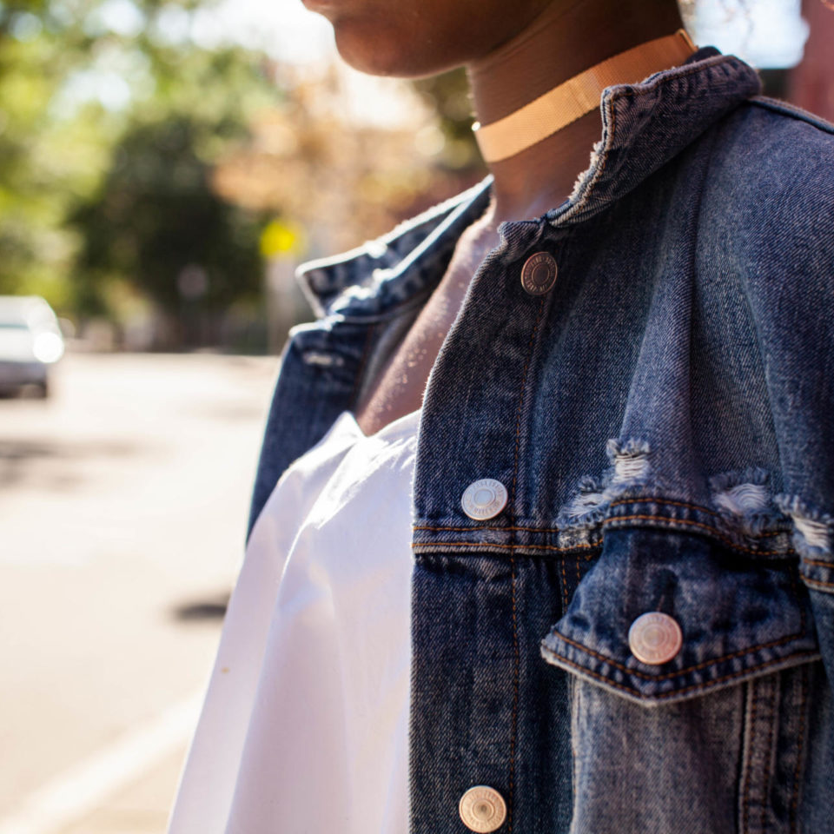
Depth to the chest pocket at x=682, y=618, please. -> Its depth is about 61 centimetres.
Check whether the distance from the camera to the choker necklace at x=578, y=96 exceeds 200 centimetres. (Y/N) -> N.
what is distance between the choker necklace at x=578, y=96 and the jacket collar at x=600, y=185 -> Roughly 11 centimetres.
